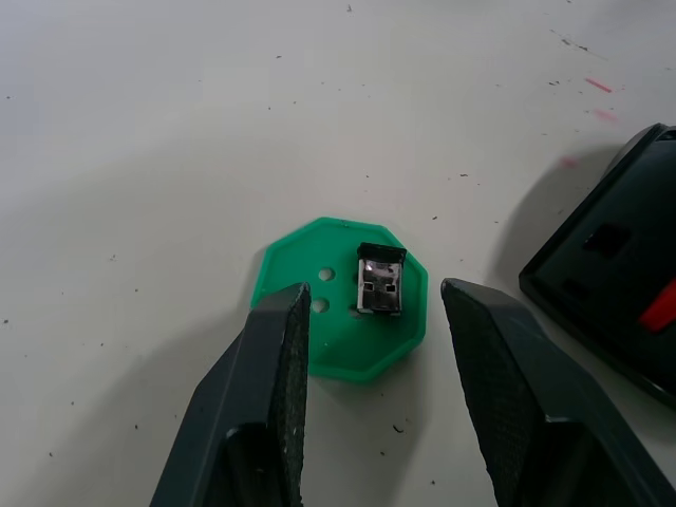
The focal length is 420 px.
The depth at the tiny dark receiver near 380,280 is 0.114 m.
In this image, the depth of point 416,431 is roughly 0.099 m.
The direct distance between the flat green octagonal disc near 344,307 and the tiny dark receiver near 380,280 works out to 0.012 m.
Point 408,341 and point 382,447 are 0.026 m apart.
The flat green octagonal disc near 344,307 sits 0.113 m from the camera.
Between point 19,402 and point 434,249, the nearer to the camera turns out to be point 19,402.
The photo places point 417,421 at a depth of 0.100 m.
